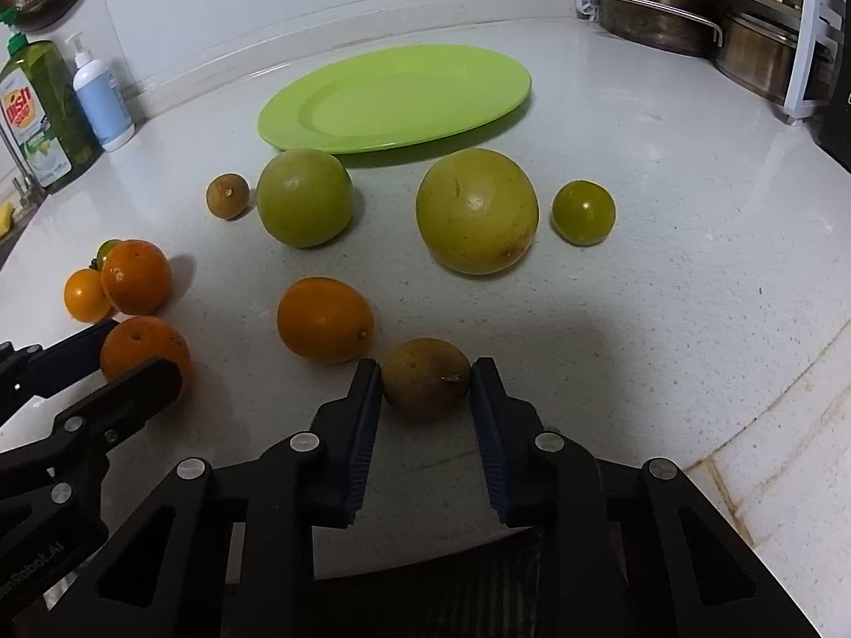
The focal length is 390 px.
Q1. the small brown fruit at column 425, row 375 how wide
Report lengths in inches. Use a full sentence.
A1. The small brown fruit at column 425, row 375 has a width of 1 inch.

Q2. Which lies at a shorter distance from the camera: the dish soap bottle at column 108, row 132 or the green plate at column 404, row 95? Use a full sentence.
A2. Of the dish soap bottle at column 108, row 132 and the green plate at column 404, row 95, the camera is closer to the green plate.

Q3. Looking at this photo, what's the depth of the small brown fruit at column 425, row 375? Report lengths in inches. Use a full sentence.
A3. The distance between the lens and the small brown fruit at column 425, row 375 is 4 inches.

